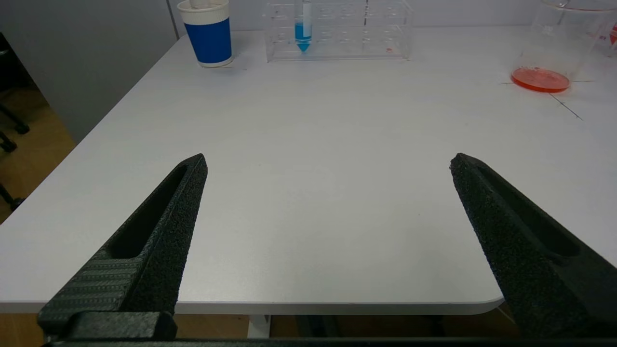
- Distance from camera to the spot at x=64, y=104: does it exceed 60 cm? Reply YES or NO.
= YES
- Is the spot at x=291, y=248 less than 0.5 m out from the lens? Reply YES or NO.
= YES
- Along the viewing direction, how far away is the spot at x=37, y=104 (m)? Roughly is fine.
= 2.06
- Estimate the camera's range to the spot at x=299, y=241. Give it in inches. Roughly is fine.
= 10
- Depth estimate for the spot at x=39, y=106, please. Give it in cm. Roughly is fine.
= 204
